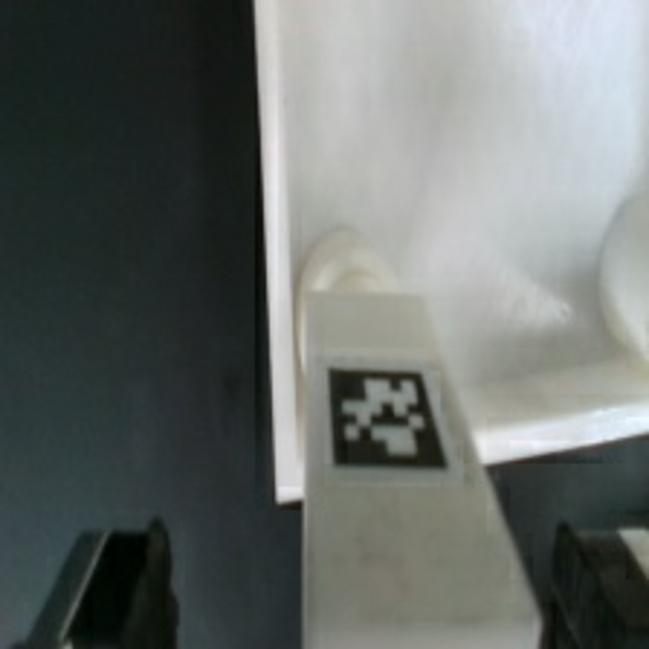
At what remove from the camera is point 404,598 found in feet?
0.202

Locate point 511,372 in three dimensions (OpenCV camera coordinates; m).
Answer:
(0.069, 0.011, 0.174)

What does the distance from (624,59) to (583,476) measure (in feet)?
0.300

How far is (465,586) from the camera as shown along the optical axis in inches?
2.48

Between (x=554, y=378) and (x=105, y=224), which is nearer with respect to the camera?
(x=105, y=224)

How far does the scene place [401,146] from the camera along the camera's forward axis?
0.157m

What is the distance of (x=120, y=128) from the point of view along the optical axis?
0.476 feet

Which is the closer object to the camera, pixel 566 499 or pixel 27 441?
pixel 27 441

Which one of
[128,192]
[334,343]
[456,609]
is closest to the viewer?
[456,609]

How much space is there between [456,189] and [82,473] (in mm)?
141

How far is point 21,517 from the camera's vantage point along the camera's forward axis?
0.155 metres

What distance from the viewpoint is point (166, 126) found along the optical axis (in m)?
0.147

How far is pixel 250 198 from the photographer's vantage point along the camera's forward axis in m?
0.154

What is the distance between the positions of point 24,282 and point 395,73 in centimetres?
12.6

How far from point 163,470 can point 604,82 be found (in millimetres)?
176

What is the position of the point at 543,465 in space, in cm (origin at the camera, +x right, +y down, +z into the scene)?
(8.6, 3.3, 18.4)

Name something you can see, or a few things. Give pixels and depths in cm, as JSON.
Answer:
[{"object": "leg post", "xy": [386, 493], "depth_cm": 7.4}]

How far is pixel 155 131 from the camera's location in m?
0.147
